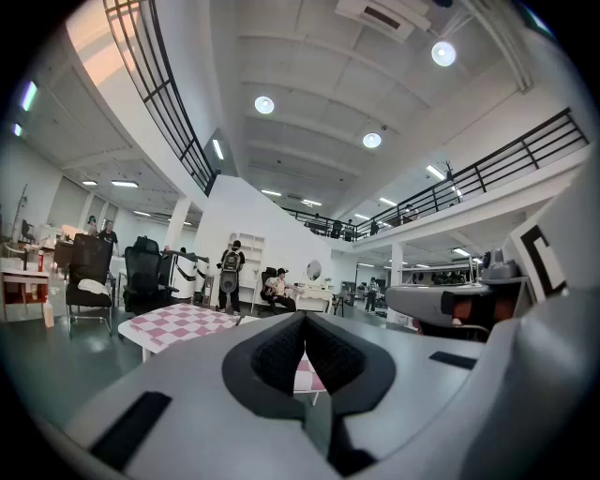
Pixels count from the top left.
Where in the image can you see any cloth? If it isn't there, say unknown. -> 183,322
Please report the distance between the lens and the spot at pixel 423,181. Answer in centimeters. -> 470 cm
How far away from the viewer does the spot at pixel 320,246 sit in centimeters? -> 422 cm
